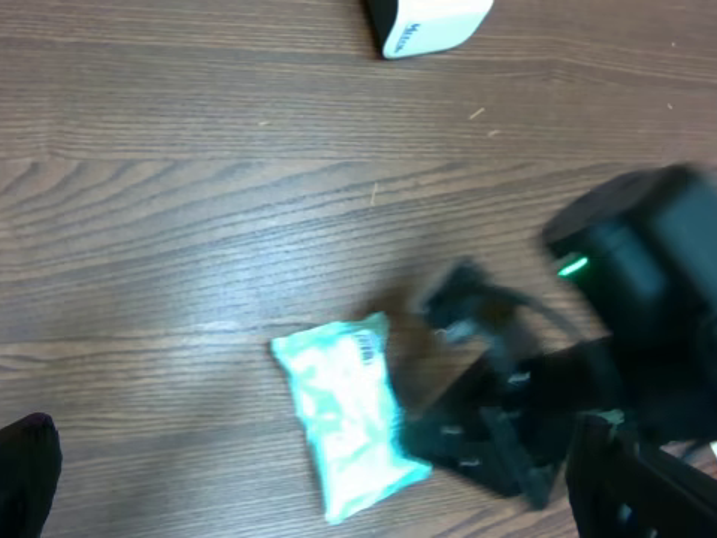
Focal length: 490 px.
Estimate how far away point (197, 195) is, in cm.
35.4
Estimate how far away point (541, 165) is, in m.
0.438
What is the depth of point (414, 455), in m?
0.324
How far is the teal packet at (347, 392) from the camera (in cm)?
35.8
